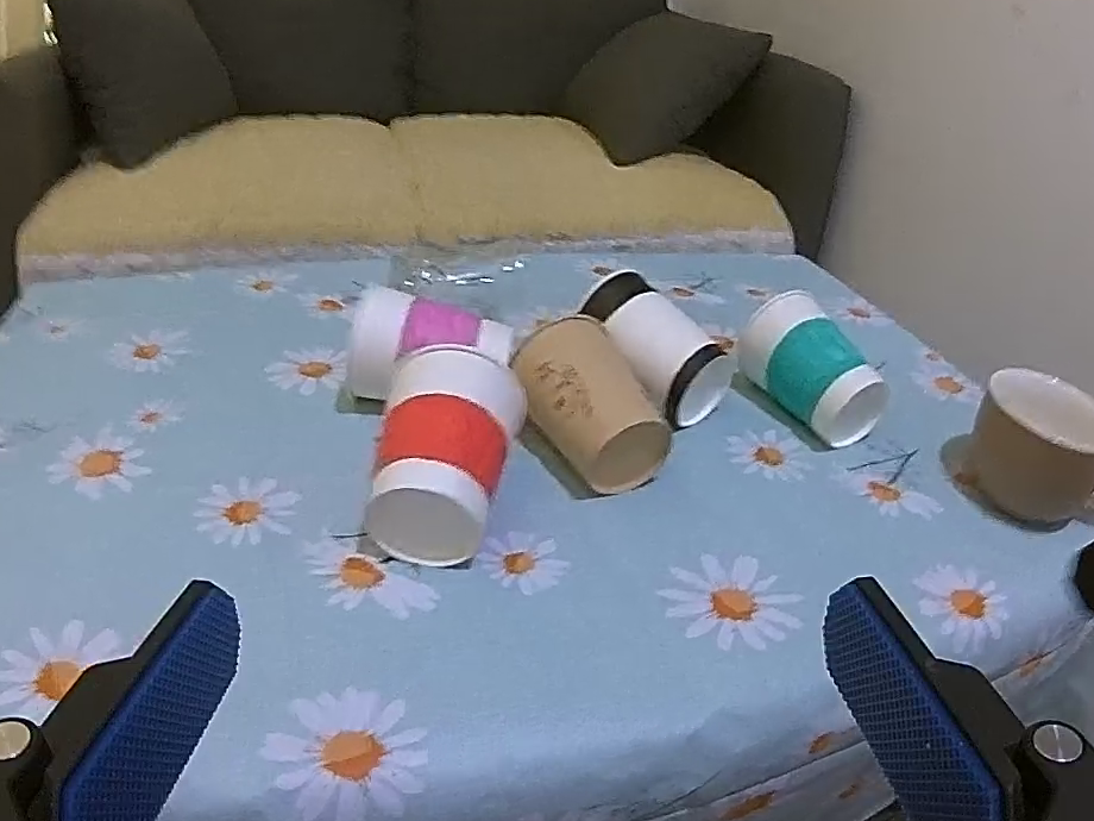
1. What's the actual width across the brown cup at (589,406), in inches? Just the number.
2.2
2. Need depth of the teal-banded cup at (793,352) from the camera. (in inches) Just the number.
17.7
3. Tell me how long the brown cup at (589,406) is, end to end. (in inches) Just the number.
4.0
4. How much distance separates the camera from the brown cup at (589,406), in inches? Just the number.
14.9
